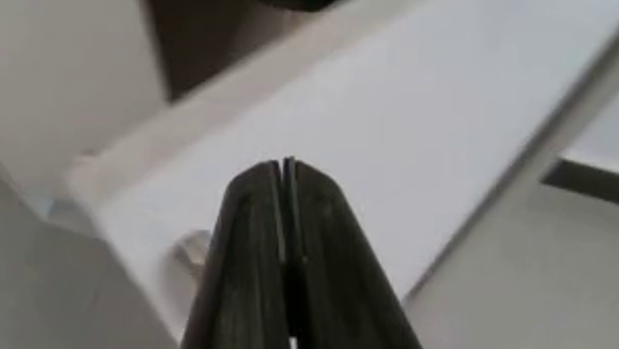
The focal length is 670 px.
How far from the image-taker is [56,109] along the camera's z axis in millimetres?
654

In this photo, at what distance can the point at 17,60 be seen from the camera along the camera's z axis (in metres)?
0.583

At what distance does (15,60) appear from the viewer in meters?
0.584

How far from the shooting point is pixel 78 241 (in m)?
0.942

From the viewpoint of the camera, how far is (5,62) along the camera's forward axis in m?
0.591
